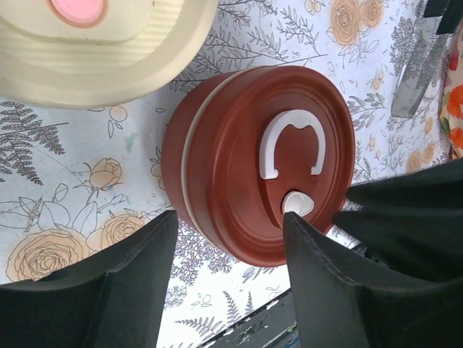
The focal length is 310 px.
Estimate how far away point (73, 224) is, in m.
0.174
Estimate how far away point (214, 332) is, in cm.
25.2
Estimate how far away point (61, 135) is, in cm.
16.2
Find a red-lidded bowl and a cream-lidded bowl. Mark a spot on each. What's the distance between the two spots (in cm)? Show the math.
Red-lidded bowl: pixel (257, 151), depth ≈ 16.0 cm
Cream-lidded bowl: pixel (60, 54), depth ≈ 10.4 cm
Gap in the image plane ≈ 7.6 cm
Depth gap = 16.0 − 10.4 = 5.6 cm
Straight-line distance = √(gap in the image plane² + depth gap²) = √(7.6² + 5.6²) = 9.4 cm
